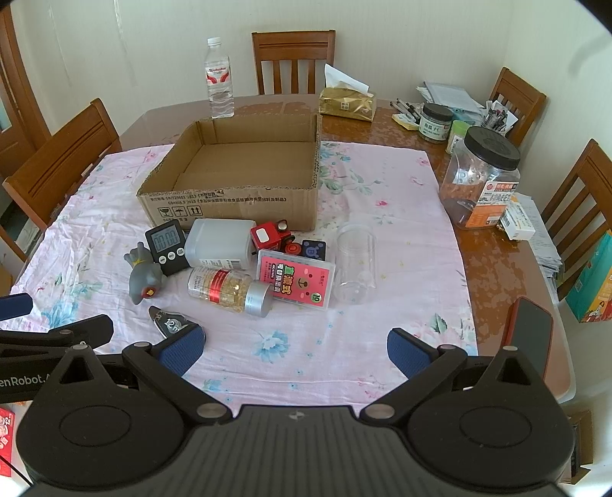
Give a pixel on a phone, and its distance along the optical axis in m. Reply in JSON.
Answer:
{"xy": [530, 337], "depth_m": 0.265}

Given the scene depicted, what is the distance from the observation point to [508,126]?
3.003 feet

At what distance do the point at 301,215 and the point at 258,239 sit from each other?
2.80 inches

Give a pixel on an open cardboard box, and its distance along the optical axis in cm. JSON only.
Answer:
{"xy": [237, 207], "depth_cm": 35.6}

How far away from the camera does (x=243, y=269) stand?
0.349 meters

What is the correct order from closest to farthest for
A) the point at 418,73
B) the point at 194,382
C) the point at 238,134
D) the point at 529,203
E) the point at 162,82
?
the point at 194,382
the point at 238,134
the point at 529,203
the point at 418,73
the point at 162,82

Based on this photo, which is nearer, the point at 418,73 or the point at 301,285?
the point at 301,285

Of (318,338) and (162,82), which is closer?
(318,338)

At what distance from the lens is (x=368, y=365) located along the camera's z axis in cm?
27.9

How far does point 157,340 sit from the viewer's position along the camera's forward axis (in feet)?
0.983

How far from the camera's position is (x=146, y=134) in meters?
0.631

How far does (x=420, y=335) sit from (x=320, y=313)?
118 millimetres

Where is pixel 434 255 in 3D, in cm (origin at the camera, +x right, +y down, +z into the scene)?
(19.0, -1.0, 36.0)

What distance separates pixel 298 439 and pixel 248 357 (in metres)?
0.256

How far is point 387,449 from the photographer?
0.043m

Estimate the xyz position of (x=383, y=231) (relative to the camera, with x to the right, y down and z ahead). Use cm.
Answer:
(12.3, -4.4, 38.8)

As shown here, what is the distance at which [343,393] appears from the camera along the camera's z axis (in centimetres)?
26.2

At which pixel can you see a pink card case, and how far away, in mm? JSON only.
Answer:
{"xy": [295, 277], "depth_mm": 312}

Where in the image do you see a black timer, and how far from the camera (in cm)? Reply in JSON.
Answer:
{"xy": [167, 247], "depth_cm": 35.3}

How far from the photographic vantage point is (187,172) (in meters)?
0.466

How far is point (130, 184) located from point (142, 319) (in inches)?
12.17

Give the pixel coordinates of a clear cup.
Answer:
(354, 264)

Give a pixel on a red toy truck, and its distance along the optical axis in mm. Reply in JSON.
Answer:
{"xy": [270, 235], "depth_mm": 326}
